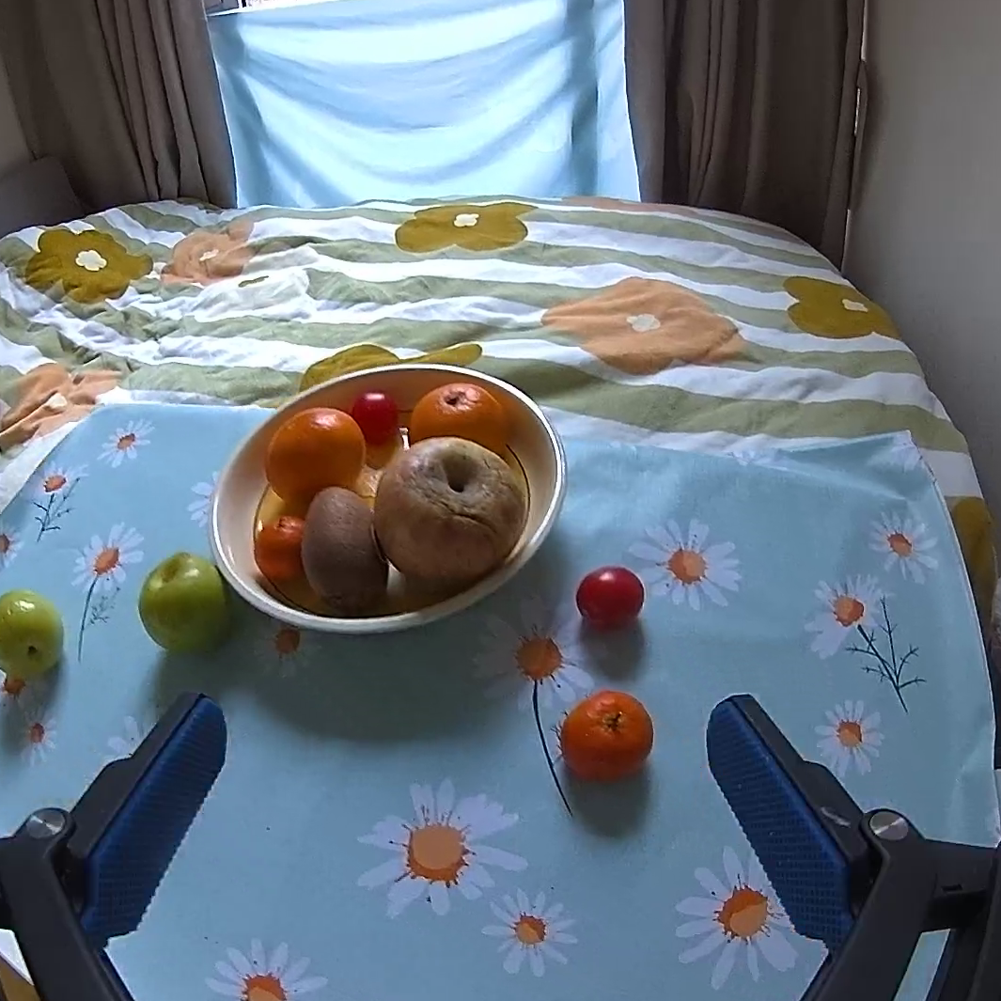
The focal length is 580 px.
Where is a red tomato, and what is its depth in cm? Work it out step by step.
Position in the image: (608, 598)
Edges: (576, 597), (644, 597)
Span in the image = 644 − 576 = 68 px
Actual span ≈ 3.3 cm
Depth = focal length × actual span / span in the image = 580 × 3.3 / 68 = 28.1 cm
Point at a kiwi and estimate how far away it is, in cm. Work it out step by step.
Position in the image: (342, 559)
Edges: (302, 562), (376, 541)
Span in the image = √((376 − 302)² + (562 − 541)²) = 77 px
Actual span ≈ 3.7 cm
Depth = focal length × actual span / span in the image = 580 × 3.7 / 77 = 27.9 cm
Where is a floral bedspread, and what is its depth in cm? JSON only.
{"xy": [665, 326], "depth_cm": 75.0}
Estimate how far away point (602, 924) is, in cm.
19.0
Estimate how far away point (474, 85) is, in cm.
114.2
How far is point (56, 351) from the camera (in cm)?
89.7
